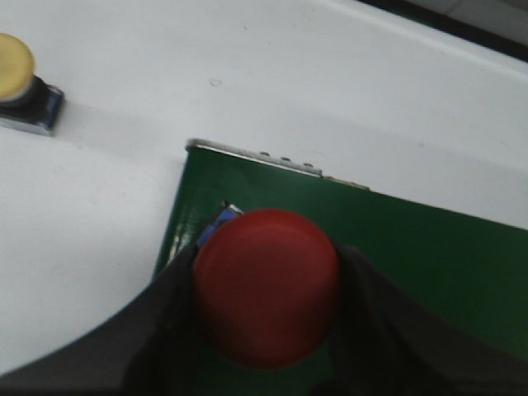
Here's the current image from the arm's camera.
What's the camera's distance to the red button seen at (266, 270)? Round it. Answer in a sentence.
The camera sees the red button seen at (266, 270) at a depth of 10 cm.
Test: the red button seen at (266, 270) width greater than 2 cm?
Yes.
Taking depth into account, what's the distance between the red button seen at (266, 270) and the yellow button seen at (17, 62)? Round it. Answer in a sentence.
The distance from the red button seen at (266, 270) to the yellow button seen at (17, 62) is 19 cm.
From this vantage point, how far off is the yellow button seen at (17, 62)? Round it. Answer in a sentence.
The yellow button seen at (17, 62) sits 21 cm from the camera.
